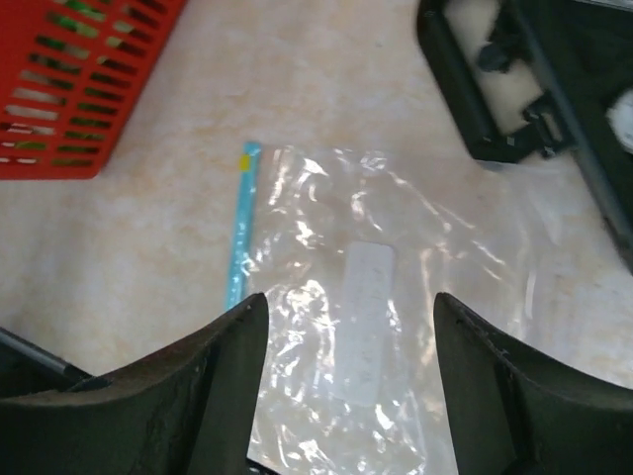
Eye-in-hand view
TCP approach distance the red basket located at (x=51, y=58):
22.1 cm
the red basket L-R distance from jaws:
Left by 22.2 cm
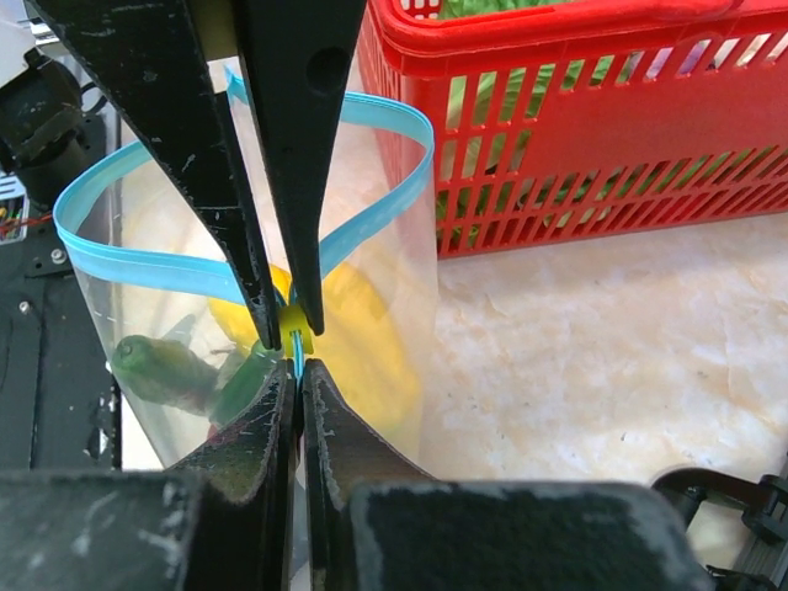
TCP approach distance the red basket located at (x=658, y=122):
20.4 cm
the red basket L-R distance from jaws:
Right by 21.0 cm
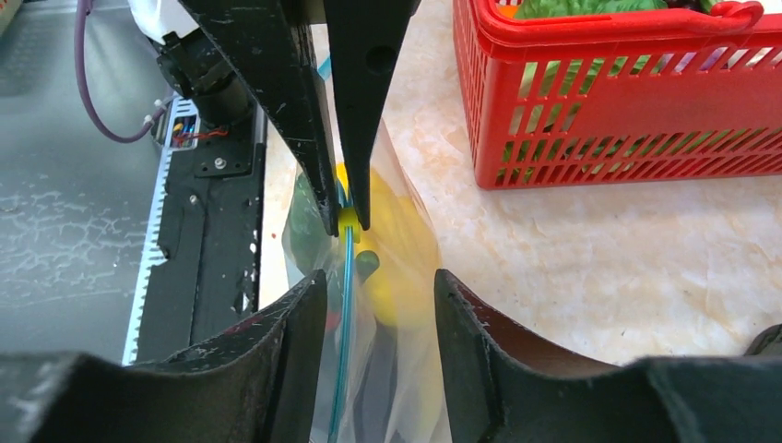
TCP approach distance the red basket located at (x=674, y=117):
20.0 cm
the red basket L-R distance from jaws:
Right by 24.2 cm
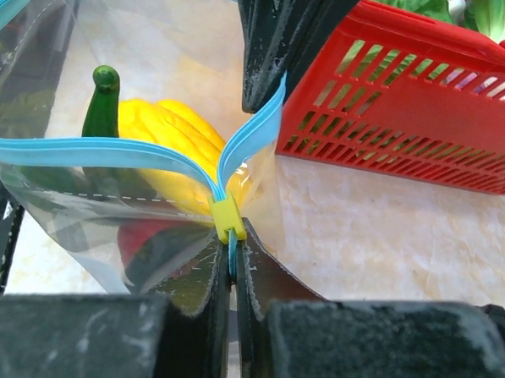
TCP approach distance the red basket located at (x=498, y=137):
19.8 cm
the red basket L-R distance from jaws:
Right by 27.3 cm
